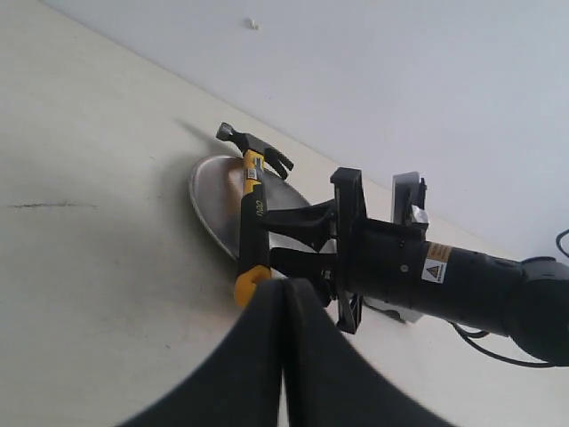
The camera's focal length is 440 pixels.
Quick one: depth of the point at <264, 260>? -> 38cm.
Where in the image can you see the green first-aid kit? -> No green first-aid kit in view.
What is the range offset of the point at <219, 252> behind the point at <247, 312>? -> 33cm.
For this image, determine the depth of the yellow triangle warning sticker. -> 30cm.
